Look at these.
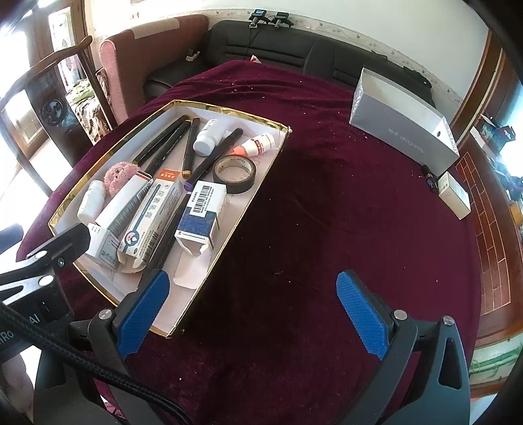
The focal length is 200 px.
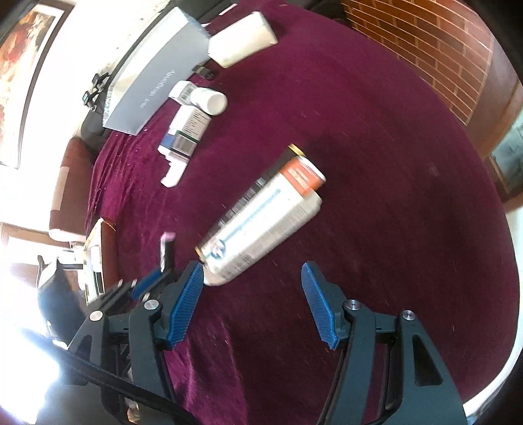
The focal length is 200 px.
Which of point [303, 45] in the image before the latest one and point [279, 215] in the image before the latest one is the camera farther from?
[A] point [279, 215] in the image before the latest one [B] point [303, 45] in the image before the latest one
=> [B]
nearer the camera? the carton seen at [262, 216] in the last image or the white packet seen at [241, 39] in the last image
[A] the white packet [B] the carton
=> [B]
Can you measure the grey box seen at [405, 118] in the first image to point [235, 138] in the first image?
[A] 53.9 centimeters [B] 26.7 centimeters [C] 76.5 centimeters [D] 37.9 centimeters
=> [D]
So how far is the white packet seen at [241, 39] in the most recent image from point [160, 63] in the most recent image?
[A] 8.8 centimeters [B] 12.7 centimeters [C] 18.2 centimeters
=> [C]
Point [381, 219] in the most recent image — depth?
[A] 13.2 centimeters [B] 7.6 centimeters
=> [A]
